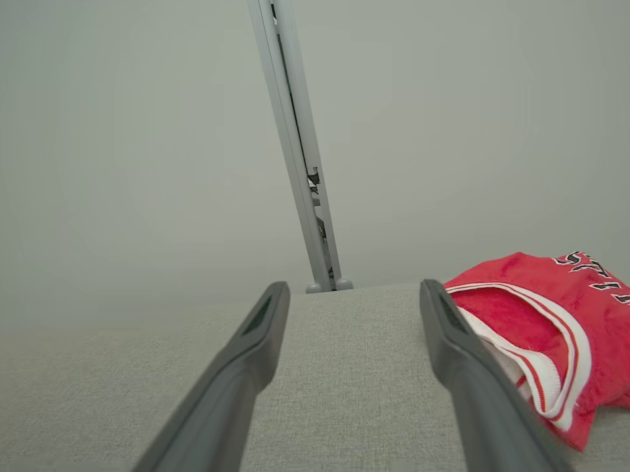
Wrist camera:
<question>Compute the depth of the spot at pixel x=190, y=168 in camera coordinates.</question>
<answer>0.694 m</answer>
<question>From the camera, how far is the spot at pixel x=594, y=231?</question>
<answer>0.614 m</answer>
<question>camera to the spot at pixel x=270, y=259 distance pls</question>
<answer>0.750 m</answer>
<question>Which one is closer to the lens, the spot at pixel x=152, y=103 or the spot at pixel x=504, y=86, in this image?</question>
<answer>the spot at pixel x=504, y=86</answer>
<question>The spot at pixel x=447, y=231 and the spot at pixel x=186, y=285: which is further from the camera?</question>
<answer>the spot at pixel x=186, y=285</answer>
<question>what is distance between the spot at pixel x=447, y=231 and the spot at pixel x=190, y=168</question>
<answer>0.557 m</answer>
